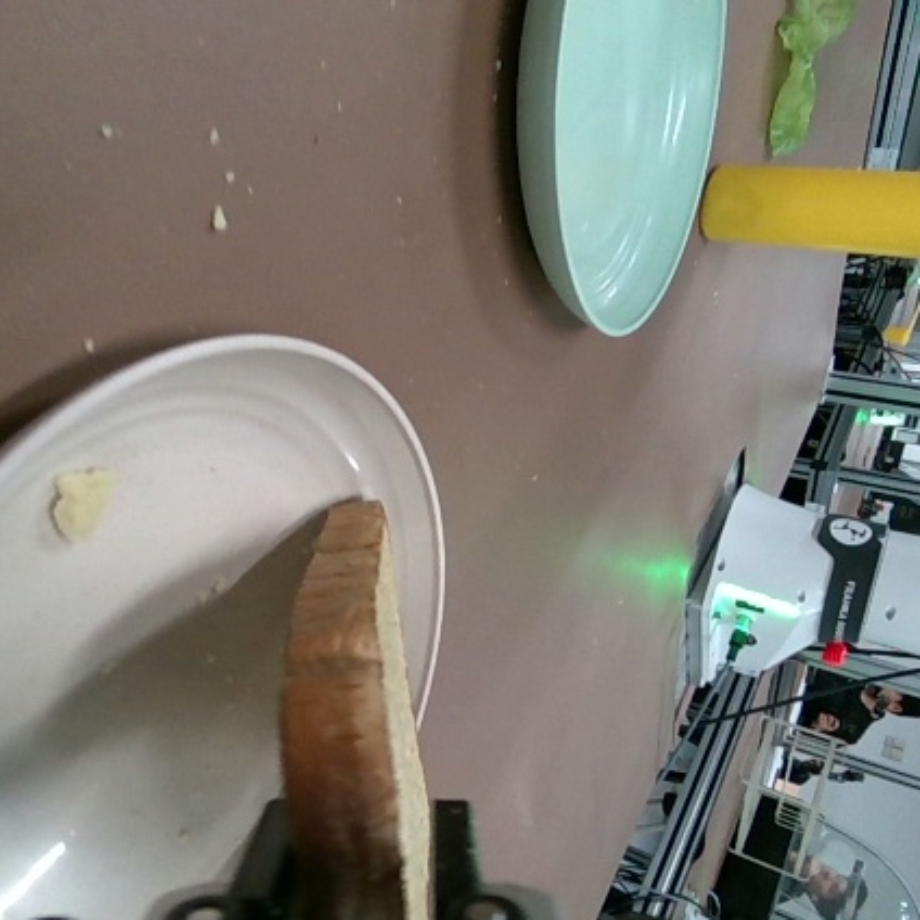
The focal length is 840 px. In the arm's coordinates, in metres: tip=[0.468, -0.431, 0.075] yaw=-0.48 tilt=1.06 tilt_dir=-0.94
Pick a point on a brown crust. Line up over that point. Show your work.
Brown crust: at (361, 719)
Where the gripper would land: (126, 726)
Gap right in the image ≈ -0.006 m (as if seen from straight overhead; perspective puts the point's pixel right of the landing spot)
Gap up in the image ≈ 0.040 m
Image right, in the arm's axes = (cos(yaw), sin(yaw)) = (cos(-0.48), sin(-0.48)) = (0.887, -0.462)
Image up, in the arm's axes = (-sin(yaw), cos(yaw)) = (0.462, 0.887)
Move = gap right * image right + gap up * image up = -0.006 * (0.887, -0.462) + 0.040 * (0.462, 0.887) = (0.013, 0.038) m
New position = tip + move = (0.468, -0.431) + (0.013, 0.038) = (0.481, -0.393) m
Length of the move = sqrt(0.013^2 + 0.038^2) = 0.040 m
Already lined up (within 0.02 m)? 0.040 >= 0.02, so no
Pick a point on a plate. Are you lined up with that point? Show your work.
Plate: at (48, 719)
Where the gripper would land: (126, 726)
Gap right in the image ≈ -0.018 m
Gap up in the image ≈ 0.014 m
Image right, in the arm's axes = (cos(yaw), sin(yaw)) = (cos(-0.48), sin(-0.48)) = (0.887, -0.462)
Image up, in the arm's axes = (-sin(yaw), cos(yaw)) = (0.462, 0.887)
Move = gap right * image right + gap up * image up = -0.018 * (0.887, -0.462) + 0.014 * (0.462, 0.887) = (-0.009, 0.021) m
New position = tip + move = (0.468, -0.431) + (-0.009, 0.021) = (0.459, -0.410) m
Length of the move = sqrt((-0.009)^2 + 0.021^2) = 0.023 m
Lined up (within 0.02 m)? 0.023 >= 0.02, so no
